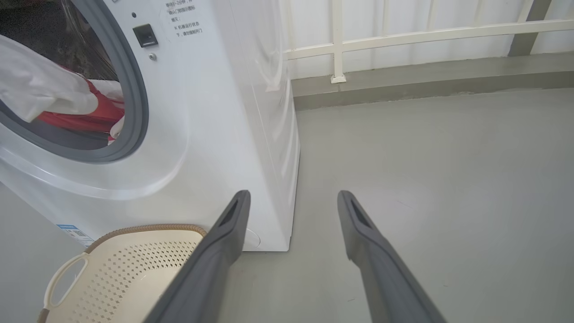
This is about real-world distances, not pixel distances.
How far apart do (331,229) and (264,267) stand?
164 millimetres

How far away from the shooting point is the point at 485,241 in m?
0.41

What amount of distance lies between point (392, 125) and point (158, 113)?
27.92 inches

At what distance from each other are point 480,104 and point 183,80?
0.95 metres

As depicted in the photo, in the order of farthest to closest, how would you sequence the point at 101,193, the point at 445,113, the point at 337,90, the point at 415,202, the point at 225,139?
the point at 337,90
the point at 445,113
the point at 415,202
the point at 101,193
the point at 225,139

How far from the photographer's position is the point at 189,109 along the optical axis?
0.26m

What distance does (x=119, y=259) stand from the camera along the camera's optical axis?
17.77 inches

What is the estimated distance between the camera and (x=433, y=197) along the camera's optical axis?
0.50 m

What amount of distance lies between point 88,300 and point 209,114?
0.44m

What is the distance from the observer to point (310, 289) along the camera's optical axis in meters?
0.41

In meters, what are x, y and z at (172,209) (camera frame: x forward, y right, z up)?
(0.396, -0.202, -0.090)

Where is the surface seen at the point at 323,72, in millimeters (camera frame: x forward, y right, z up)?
(981, 174, 392)

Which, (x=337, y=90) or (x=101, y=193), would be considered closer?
(x=101, y=193)

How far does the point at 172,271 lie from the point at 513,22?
4.615 feet

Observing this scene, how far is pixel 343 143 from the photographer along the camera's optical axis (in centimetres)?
72.4

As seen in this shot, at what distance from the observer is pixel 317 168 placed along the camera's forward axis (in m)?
0.65

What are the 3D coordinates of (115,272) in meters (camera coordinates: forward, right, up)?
(0.446, -0.351, -0.234)

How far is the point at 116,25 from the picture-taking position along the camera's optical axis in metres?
0.23

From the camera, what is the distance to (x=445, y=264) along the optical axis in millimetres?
391

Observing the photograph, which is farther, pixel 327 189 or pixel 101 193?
pixel 327 189

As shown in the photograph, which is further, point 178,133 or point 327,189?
point 327,189

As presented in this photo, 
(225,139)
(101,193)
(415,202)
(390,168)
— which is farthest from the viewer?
(390,168)

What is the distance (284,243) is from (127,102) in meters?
0.35
